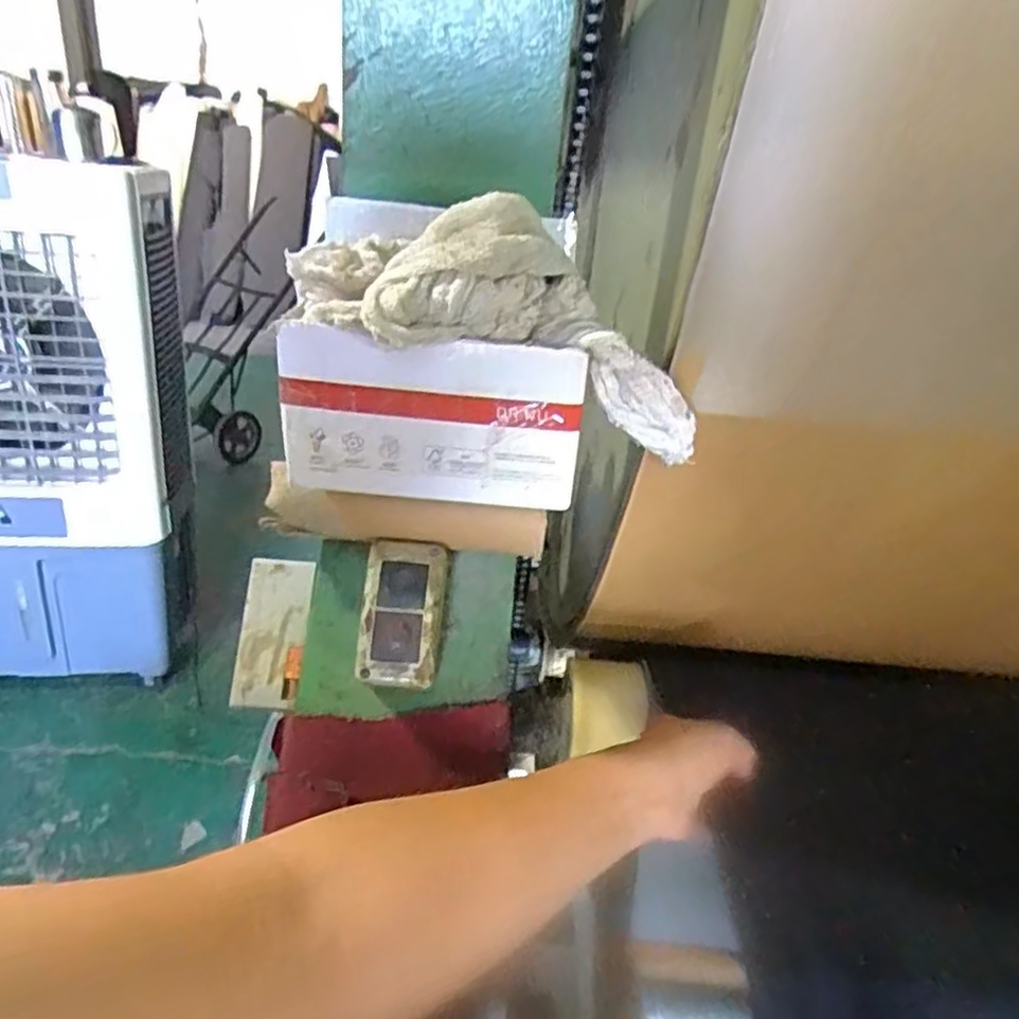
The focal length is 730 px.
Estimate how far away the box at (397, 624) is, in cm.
40.1
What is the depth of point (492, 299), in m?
0.328
